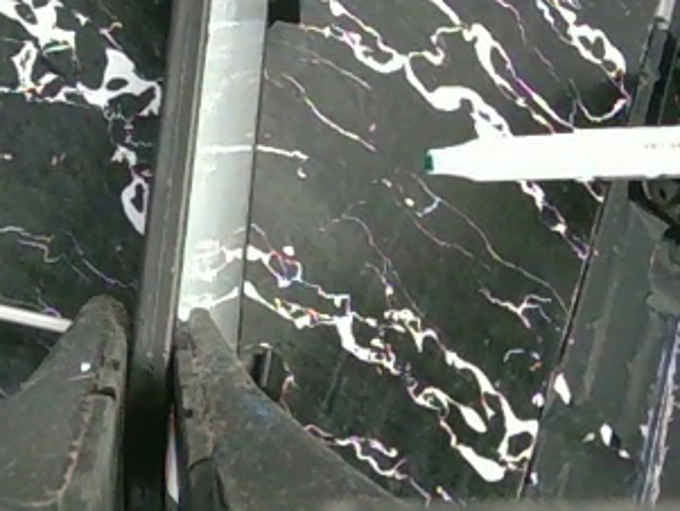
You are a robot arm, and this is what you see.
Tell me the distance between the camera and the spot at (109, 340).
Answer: The camera's distance to the spot at (109, 340) comes out to 119 mm.
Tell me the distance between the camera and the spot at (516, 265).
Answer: The camera's distance to the spot at (516, 265) comes out to 475 mm.
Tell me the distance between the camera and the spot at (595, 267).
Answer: The camera's distance to the spot at (595, 267) comes out to 511 mm.
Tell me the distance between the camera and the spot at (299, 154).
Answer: The camera's distance to the spot at (299, 154) comes out to 409 mm.
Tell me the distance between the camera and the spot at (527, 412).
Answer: The camera's distance to the spot at (527, 412) comes out to 454 mm.
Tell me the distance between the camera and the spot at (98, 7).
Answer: The camera's distance to the spot at (98, 7) comes out to 364 mm.
